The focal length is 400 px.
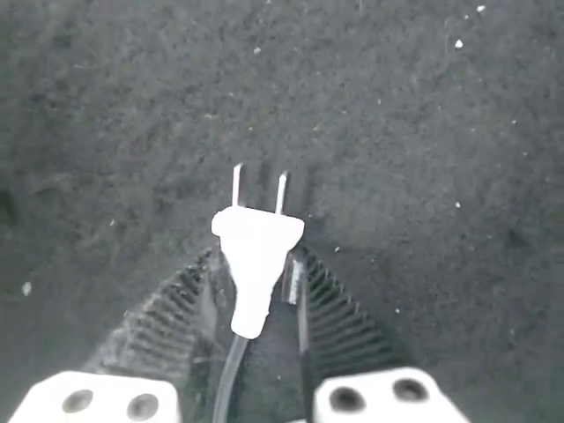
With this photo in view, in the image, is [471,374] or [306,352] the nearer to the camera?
[306,352]

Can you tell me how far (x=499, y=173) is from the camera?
11.6cm

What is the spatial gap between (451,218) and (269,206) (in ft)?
0.18

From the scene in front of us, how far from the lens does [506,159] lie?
4.53 inches

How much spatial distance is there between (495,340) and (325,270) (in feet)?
0.21

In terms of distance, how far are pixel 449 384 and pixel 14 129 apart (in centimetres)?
15.7

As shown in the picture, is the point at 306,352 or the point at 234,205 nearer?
the point at 306,352

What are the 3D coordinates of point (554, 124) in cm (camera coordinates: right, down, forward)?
(7.8, -2.3, 11.2)

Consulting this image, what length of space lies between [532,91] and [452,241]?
4.7 centimetres

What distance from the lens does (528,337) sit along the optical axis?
127 millimetres

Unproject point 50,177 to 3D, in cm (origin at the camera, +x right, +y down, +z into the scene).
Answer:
(-6.8, -0.9, 12.0)

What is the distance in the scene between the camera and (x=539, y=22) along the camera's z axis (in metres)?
0.11

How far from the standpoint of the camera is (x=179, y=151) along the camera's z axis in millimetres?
117

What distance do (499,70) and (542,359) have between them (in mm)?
92

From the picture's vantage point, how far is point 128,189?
12.1cm

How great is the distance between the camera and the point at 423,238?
0.398 feet

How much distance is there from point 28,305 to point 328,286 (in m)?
0.10

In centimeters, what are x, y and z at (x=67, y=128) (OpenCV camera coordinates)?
(-6.1, -2.3, 11.7)

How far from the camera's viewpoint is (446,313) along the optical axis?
12.6 centimetres

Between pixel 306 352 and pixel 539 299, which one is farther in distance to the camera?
pixel 539 299

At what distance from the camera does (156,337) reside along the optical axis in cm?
8.9
